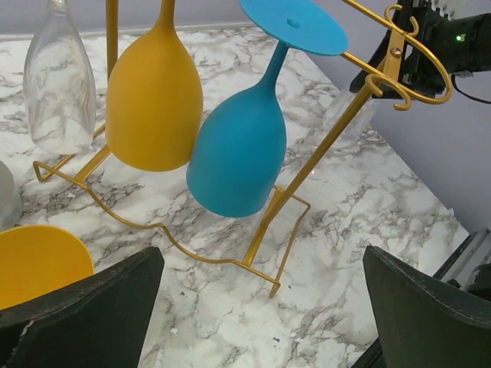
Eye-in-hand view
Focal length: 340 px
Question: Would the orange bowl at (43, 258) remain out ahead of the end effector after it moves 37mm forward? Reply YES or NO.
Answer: YES.

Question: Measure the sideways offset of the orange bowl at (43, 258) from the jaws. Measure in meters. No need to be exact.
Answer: Left by 0.18m.

